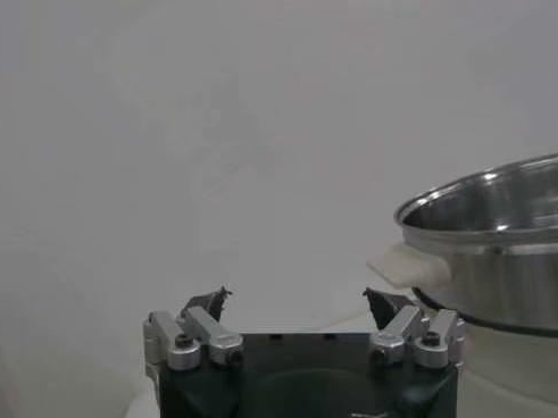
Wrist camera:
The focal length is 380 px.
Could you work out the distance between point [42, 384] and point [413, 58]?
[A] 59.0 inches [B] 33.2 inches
[B] 33.2 inches
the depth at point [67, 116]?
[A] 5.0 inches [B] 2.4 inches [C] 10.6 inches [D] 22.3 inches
[D] 22.3 inches
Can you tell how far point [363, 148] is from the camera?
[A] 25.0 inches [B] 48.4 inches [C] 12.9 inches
[A] 25.0 inches
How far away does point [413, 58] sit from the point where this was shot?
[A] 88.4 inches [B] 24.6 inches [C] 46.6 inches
[B] 24.6 inches
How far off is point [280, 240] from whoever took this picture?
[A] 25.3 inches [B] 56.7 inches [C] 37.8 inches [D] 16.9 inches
[A] 25.3 inches
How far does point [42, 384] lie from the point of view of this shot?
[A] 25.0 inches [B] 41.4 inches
[A] 25.0 inches
